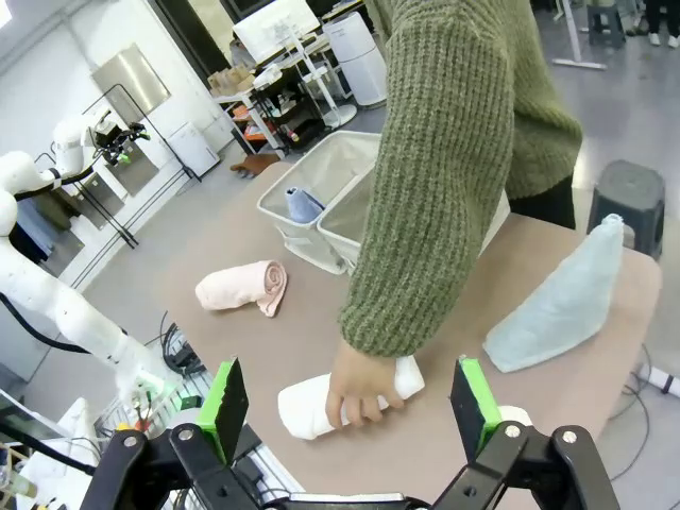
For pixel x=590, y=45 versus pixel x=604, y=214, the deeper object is pixel x=590, y=45.
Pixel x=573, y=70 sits 2.4 metres from the camera.
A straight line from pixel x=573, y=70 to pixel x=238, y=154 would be 3.4 metres long.
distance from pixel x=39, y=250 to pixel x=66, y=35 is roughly 2.4 metres
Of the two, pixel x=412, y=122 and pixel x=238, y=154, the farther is pixel x=238, y=154.
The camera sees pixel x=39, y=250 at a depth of 3.2 metres.
